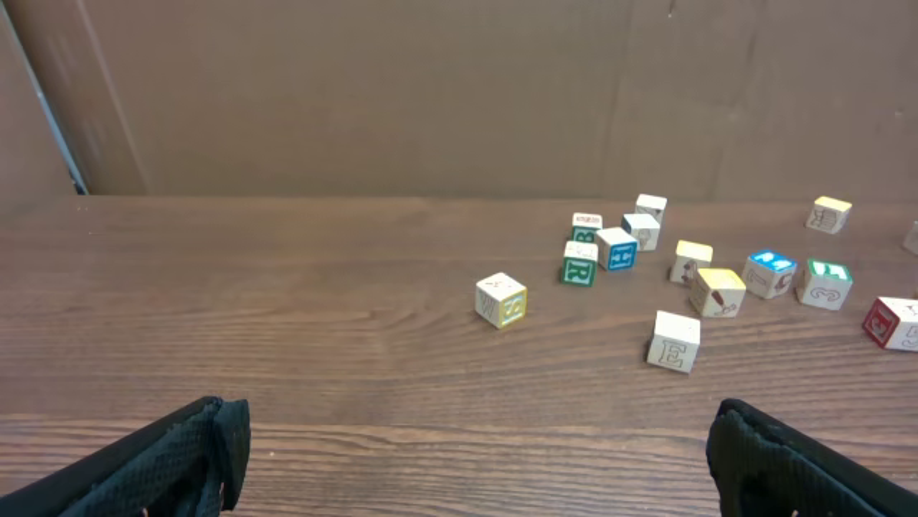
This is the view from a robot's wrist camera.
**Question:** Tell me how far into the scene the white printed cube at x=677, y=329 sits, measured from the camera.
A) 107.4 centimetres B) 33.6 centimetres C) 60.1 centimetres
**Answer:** B

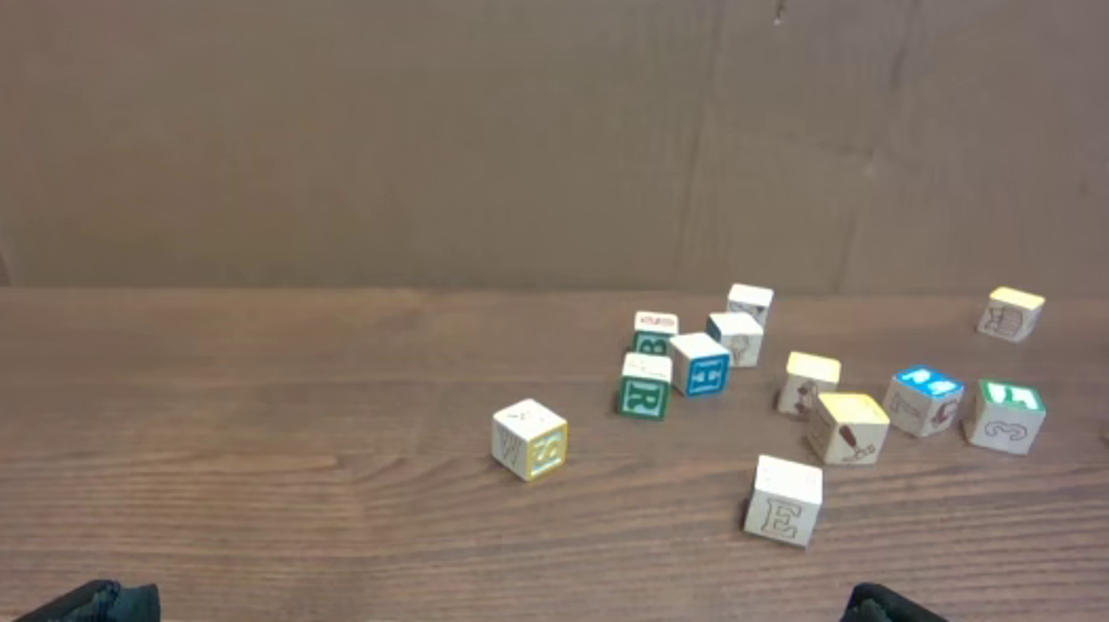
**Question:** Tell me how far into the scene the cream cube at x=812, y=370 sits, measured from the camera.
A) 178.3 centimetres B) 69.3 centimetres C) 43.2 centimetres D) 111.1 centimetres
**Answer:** C

